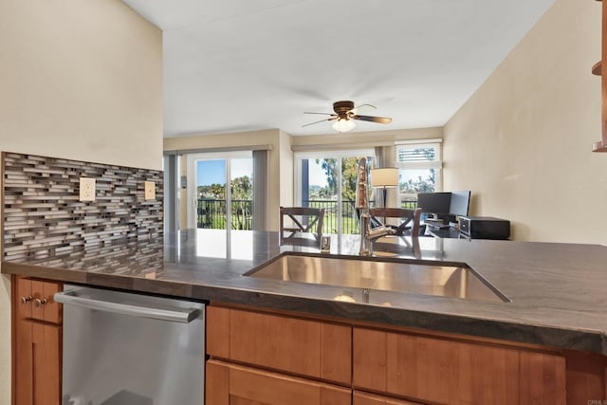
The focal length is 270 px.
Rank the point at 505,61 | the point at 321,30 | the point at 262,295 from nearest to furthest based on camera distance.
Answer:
1. the point at 262,295
2. the point at 321,30
3. the point at 505,61

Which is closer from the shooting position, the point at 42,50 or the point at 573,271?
the point at 573,271

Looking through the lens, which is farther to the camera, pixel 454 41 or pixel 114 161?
pixel 454 41

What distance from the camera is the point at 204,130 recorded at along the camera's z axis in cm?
513

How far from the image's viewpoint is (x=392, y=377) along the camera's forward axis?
1.95ft

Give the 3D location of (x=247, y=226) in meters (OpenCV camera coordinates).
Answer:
(-1.15, 0.48, 5.54)

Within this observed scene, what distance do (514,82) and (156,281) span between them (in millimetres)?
2981

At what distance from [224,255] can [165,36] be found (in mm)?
1930

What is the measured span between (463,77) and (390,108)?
109 cm

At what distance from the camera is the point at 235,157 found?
5.57 meters

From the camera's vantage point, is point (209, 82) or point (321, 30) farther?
point (209, 82)

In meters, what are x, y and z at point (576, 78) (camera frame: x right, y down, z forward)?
(1.59, -0.72, 1.58)

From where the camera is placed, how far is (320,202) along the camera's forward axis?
5574 mm

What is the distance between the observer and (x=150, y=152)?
171 centimetres

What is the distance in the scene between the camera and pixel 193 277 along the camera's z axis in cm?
80

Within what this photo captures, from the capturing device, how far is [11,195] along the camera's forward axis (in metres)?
1.05

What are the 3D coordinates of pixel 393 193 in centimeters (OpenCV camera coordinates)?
(168, -16, 510)

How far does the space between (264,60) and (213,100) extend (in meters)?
1.31

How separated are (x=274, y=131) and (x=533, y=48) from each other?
3.78 m

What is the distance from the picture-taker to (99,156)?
141 cm

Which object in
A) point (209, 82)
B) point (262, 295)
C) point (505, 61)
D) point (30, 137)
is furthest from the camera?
point (209, 82)

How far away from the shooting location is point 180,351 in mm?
758

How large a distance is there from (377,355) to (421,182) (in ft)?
16.0
